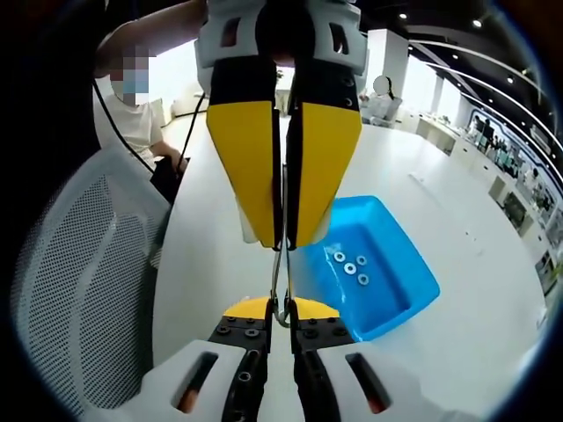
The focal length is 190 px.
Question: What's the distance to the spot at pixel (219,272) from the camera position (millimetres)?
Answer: 207

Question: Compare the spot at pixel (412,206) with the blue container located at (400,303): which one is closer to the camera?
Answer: blue container located at (400,303)

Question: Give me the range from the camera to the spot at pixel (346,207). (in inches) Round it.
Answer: 9

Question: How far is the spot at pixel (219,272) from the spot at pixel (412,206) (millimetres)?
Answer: 375

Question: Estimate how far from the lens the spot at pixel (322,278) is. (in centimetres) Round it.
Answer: 19

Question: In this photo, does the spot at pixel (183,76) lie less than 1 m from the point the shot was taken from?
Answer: No

